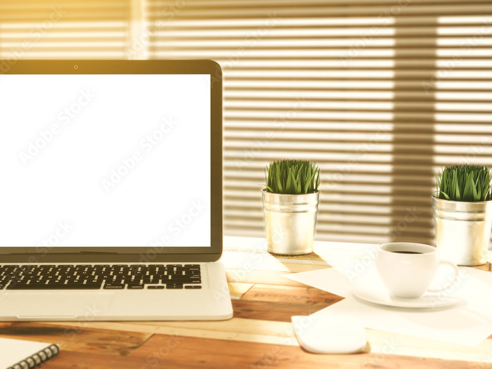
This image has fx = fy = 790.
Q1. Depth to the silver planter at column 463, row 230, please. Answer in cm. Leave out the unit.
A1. 90.9

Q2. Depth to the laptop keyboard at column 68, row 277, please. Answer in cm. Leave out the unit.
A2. 82.0

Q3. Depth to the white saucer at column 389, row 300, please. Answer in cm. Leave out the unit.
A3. 77.3

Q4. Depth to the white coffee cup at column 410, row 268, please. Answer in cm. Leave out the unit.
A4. 76.3

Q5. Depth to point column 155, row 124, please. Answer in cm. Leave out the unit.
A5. 89.3

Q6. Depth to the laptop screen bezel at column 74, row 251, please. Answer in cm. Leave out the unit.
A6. 87.6

